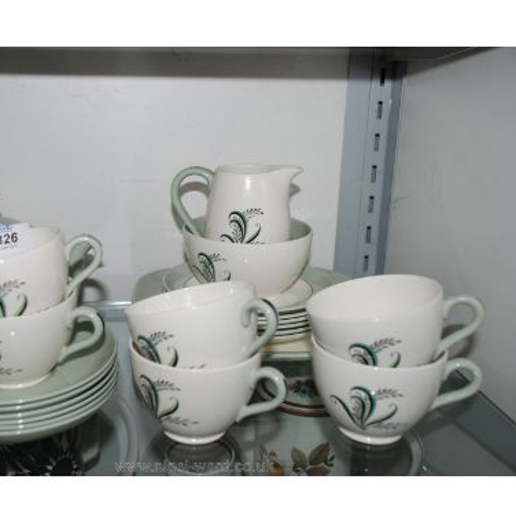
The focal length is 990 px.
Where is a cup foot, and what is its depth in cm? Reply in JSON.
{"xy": [371, 438], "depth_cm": 69.2}
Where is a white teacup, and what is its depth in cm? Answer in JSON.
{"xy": [387, 320], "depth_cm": 64.7}
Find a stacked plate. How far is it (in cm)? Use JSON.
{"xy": [6, 408], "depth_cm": 66.5}
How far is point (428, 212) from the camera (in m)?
0.82
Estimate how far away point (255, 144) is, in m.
0.89
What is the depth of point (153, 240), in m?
0.91
